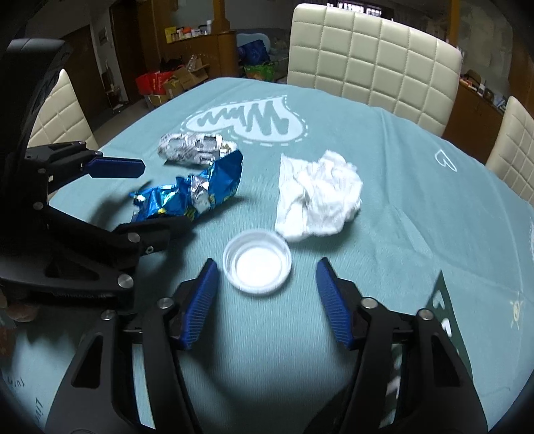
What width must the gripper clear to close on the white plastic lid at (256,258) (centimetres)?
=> Around 4.1 centimetres across.
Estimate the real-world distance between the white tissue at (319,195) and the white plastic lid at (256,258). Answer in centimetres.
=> It's about 5.5 centimetres.
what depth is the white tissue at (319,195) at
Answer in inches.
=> Looks like 4.9 inches.
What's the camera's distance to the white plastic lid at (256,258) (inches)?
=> Approximately 4.9 inches.
